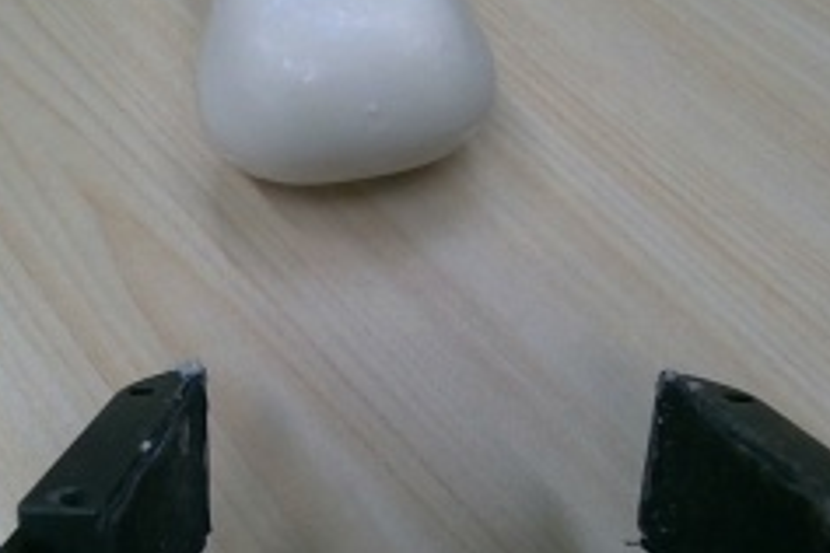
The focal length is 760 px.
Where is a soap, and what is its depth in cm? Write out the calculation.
Pixel: (344, 57)
Opposite edges: (197, 64), (492, 64)
Span in the image = 492 − 197 = 295 px
True span ≈ 4.9 cm
Distance from the camera = focal length × true span ÷ span in the image = 760 × 4.9 ÷ 295 = 12.6 cm
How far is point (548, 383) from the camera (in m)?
0.132
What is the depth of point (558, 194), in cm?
14.6
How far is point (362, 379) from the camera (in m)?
0.131
